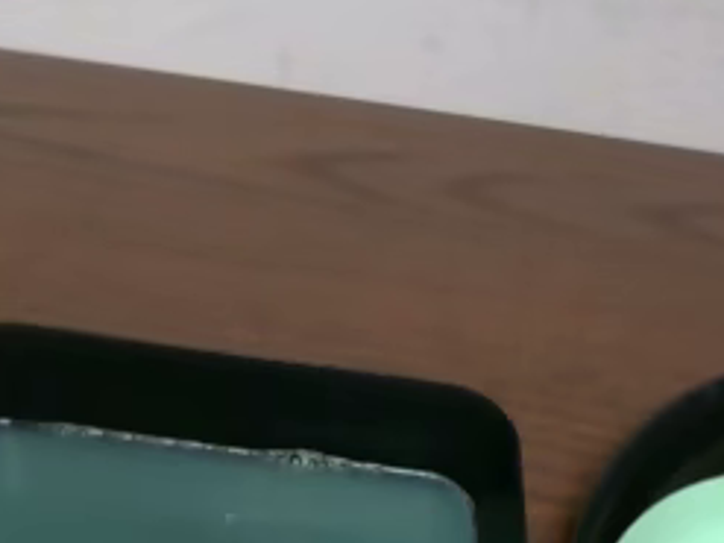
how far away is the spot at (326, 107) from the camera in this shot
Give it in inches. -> Approx. 22.7 in
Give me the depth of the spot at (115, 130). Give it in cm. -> Approx. 51.3 cm
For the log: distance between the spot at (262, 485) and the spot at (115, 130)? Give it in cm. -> Approx. 27.2 cm
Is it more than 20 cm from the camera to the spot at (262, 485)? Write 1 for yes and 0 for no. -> 1
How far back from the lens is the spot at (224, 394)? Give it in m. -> Approx. 0.313 m
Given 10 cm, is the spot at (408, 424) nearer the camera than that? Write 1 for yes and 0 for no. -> 0
